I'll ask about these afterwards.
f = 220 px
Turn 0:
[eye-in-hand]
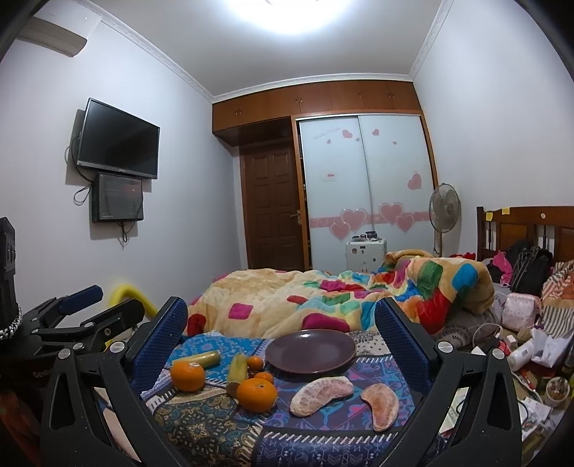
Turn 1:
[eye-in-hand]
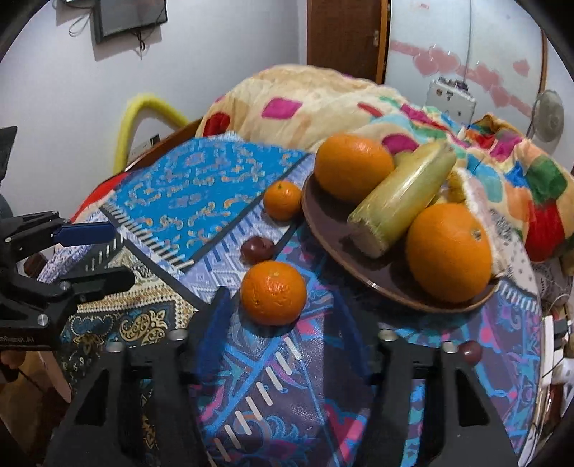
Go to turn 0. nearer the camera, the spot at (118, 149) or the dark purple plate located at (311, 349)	The dark purple plate located at (311, 349)
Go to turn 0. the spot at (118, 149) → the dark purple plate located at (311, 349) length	1.49m
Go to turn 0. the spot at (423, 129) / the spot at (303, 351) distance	2.59m
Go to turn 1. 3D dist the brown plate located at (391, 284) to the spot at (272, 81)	0.66m
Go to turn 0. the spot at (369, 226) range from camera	2.16m
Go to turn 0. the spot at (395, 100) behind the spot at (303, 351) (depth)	1.49m
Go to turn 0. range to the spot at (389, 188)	2.08m
